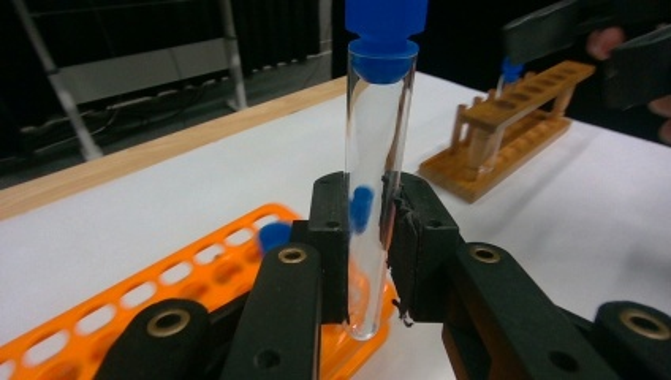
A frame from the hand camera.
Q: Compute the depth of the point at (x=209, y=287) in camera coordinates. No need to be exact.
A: About 8in
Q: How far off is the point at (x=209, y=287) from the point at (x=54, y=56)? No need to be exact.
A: About 69in
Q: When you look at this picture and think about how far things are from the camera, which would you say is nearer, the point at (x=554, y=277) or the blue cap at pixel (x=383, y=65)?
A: The blue cap at pixel (x=383, y=65)
